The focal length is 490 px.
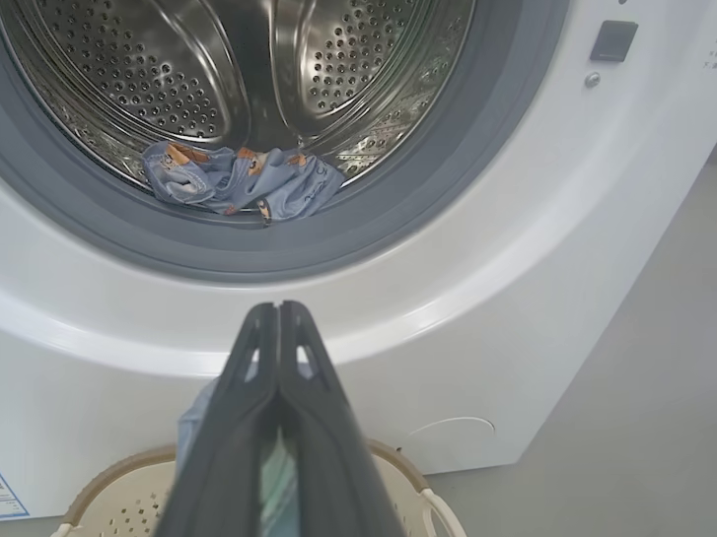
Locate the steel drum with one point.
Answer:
(134, 53)

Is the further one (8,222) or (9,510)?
(9,510)

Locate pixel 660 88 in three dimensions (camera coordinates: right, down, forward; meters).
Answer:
(0.164, -0.099, 0.276)

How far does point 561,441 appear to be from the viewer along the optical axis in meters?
0.58

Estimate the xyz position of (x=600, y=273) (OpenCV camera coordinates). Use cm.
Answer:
(16.5, 0.3, 35.9)

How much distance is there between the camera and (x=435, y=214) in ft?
1.02

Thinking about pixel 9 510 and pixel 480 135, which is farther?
pixel 9 510

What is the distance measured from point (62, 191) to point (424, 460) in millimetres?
398

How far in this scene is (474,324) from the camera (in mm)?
365

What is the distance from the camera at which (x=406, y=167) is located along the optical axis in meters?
0.32

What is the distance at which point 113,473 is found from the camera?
1.162 feet

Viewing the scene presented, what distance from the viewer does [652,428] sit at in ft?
2.00

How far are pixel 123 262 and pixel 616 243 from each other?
0.32 metres

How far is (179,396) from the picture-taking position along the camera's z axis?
34.1 centimetres

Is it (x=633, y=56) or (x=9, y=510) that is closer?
(x=633, y=56)

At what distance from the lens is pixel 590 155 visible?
0.30 meters

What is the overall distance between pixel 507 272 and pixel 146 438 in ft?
0.96

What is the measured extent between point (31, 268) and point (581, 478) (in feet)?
1.81
